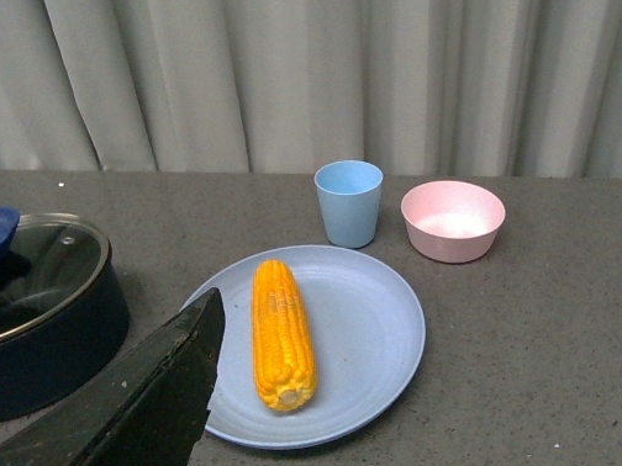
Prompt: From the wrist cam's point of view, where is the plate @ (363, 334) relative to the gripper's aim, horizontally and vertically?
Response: Left 1.9 cm, down 27.3 cm

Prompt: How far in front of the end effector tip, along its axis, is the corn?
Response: Roughly 20.8 cm

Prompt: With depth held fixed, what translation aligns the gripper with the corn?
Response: Left 8.3 cm, down 22.9 cm

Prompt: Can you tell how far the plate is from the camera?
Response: Roughly 45.4 cm

